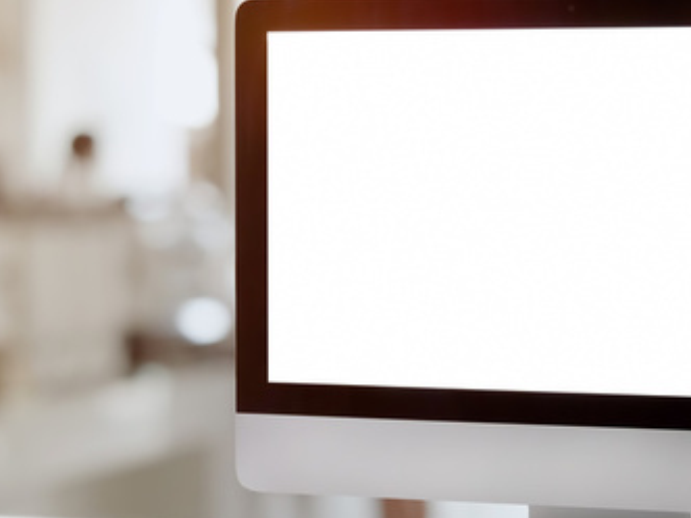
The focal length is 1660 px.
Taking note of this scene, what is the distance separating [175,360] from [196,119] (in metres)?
0.66

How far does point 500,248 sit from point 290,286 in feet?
0.54

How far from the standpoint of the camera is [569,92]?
1.21 metres

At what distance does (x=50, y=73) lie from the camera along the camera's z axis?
4.34 metres

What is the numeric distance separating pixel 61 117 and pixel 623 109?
130 inches

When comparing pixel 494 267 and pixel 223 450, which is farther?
pixel 223 450

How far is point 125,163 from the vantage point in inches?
175

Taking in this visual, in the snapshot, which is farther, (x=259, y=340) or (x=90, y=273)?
(x=90, y=273)

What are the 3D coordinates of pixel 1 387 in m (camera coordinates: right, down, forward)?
(-0.85, 0.32, 4.06)

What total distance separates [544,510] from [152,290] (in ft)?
10.8

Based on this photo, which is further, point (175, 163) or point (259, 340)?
point (175, 163)

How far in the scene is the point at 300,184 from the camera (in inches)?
49.9

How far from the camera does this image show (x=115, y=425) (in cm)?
424

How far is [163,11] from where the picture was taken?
14.8ft

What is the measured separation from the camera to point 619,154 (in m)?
1.20

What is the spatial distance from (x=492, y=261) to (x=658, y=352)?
14cm

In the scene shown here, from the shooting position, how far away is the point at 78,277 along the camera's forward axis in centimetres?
433

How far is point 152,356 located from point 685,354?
11.0ft

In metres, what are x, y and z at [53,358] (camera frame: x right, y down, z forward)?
(-0.75, 0.25, 4.21)

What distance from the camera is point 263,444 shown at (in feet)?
4.16

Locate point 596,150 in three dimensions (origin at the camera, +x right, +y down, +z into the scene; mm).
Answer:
(182, -78, 1206)
